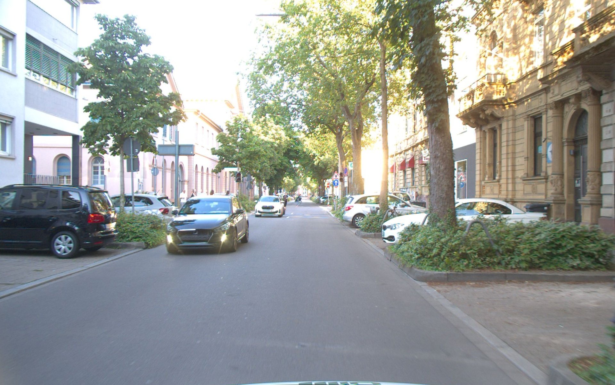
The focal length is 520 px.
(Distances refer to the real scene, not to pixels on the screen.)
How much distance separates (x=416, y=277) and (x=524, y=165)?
13147 millimetres

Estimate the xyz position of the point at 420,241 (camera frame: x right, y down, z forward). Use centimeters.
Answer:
(202, 92, 967)

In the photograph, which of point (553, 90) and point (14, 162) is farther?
point (14, 162)

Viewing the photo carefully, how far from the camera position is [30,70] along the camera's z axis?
70.4 feet

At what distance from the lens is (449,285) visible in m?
8.64

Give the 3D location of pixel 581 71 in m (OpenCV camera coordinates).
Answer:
(7.35, -3.07, 14.13)

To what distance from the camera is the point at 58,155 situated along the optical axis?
36.8m

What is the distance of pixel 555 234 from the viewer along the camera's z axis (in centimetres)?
987

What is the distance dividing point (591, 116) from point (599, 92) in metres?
0.69

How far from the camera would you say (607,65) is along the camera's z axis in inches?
552

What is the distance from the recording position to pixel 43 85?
22.5 m

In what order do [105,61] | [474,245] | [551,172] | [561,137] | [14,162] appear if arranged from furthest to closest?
[14,162]
[551,172]
[561,137]
[105,61]
[474,245]

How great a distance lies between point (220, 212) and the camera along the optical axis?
1412 centimetres

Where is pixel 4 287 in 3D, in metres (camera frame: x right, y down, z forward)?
(-5.10, 1.54, 8.56)

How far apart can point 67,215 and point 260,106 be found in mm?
25230

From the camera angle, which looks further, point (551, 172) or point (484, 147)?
point (484, 147)

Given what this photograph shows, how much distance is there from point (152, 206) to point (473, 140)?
16.6 metres

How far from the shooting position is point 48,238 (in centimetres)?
1192

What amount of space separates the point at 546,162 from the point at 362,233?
7.03m

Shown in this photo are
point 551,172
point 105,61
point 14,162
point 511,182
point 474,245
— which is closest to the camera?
point 474,245

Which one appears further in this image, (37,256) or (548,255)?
(37,256)

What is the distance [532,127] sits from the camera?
790 inches

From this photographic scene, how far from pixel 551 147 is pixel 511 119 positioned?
3.53 meters
